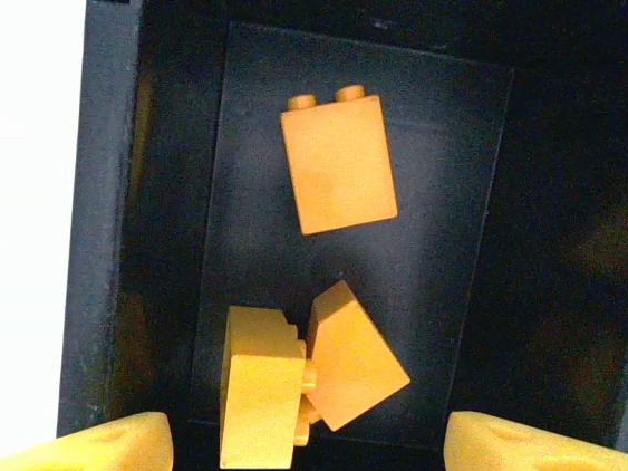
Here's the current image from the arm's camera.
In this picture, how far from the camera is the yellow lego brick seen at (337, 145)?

Around 13.5 cm

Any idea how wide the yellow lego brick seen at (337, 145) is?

Around 3.1 cm

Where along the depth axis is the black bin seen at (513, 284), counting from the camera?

Around 13.5 cm

